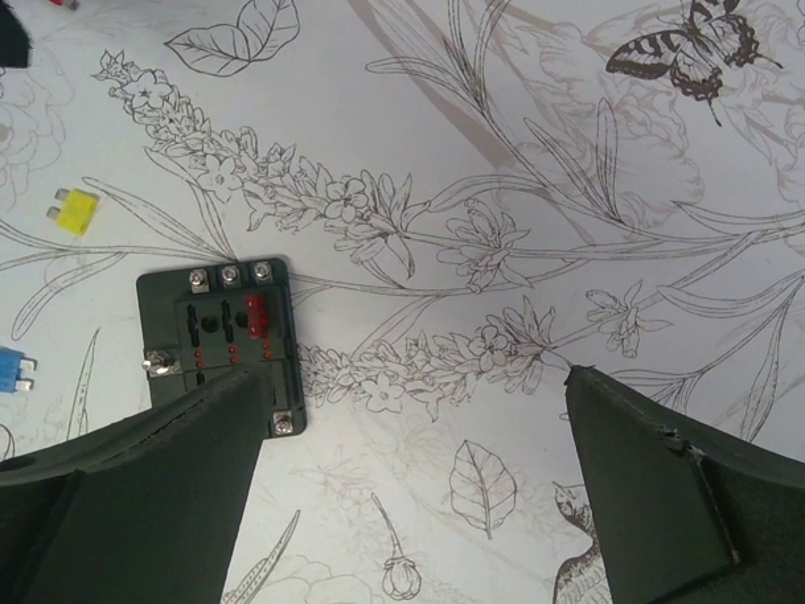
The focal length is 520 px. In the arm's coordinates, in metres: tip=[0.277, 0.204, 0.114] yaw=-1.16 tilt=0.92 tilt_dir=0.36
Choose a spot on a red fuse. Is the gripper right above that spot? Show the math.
Red fuse: at (257, 304)
Spot straight below the gripper: (403, 360)
Gap right in the image ≈ -0.064 m
Gap up in the image ≈ 0.027 m
Image right, in the arm's axes = (cos(yaw), sin(yaw)) = (cos(-1.16), sin(-1.16)) = (0.399, -0.917)
Image up, in the arm's axes = (-sin(yaw), cos(yaw)) = (0.917, 0.399)
Move = gap right × image right + gap up × image up = -0.064 × (0.399, -0.917) + 0.027 × (0.917, 0.399) = (-0.001, 0.069) m
New position = tip + move = (0.277, 0.204) + (-0.001, 0.069) = (0.276, 0.273) m
Distance to move = √((-0.001)² + 0.069²) = 0.069 m
Lined up (within 0.02 m)? 0.069 ≥ 0.02, so no
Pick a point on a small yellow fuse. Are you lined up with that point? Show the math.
Small yellow fuse: at (74, 213)
Spot straight below the gripper: (403, 360)
Gap right in the image ≈ -0.156 m
Gap up in the image ≈ 0.071 m
Image right, in the arm's axes = (cos(yaw), sin(yaw)) = (cos(-1.16), sin(-1.16)) = (0.399, -0.917)
Image up, in the arm's axes = (-sin(yaw), cos(yaw)) = (0.917, 0.399)
Move = gap right × image right + gap up × image up = -0.156 × (0.399, -0.917) + 0.071 × (0.917, 0.399) = (0.003, 0.171) m
New position = tip + move = (0.277, 0.204) + (0.003, 0.171) = (0.280, 0.375) m
Distance to move = √(0.003² + 0.171²) = 0.171 m
Lined up (within 0.02 m)? 0.171 ≥ 0.02, so no
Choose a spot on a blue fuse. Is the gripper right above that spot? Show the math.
Blue fuse: at (16, 365)
Spot straight below the gripper: (403, 360)
Gap right in the image ≈ -0.184 m
Gap up in the image ≈ 0.000 m
Image right, in the arm's axes = (cos(yaw), sin(yaw)) = (cos(-1.16), sin(-1.16)) = (0.399, -0.917)
Image up, in the arm's axes = (-sin(yaw), cos(yaw)) = (0.917, 0.399)
Move = gap right × image right + gap up × image up = -0.184 × (0.399, -0.917) + 0.000 × (0.917, 0.399) = (-0.073, 0.169) m
New position = tip + move = (0.277, 0.204) + (-0.073, 0.169) = (0.204, 0.373) m
Distance to move = √((-0.073)² + 0.169²) = 0.184 m
Lined up (within 0.02 m)? 0.184 ≥ 0.02, so no
